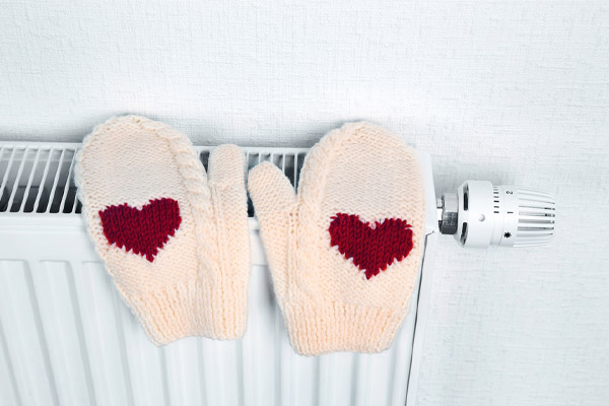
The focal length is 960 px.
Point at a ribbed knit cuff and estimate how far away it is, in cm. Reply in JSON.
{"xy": [340, 327], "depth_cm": 85.2}
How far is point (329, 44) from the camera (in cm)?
88.4
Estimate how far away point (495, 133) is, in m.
0.931
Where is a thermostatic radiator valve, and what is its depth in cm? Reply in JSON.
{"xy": [497, 215], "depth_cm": 87.8}
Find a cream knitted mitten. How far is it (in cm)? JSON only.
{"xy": [343, 239], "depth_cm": 82.0}
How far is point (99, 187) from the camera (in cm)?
84.1
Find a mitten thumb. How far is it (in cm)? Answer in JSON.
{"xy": [273, 217], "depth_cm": 82.5}
